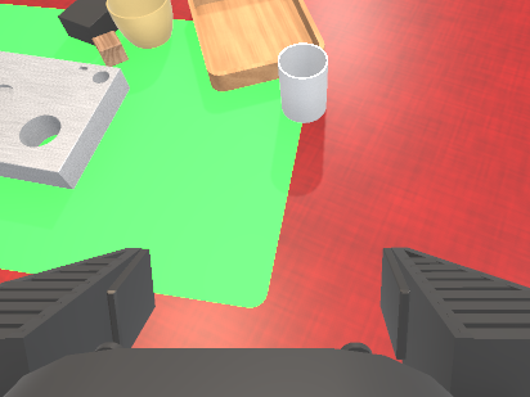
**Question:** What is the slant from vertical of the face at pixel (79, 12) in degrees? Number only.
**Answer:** 90

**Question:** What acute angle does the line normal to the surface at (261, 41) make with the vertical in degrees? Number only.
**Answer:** 0

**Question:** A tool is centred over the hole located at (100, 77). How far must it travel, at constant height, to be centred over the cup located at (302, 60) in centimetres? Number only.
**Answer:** 21

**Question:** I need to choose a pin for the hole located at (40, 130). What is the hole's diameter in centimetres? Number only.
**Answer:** 4

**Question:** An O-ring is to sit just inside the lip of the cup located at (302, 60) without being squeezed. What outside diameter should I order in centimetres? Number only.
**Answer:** 4

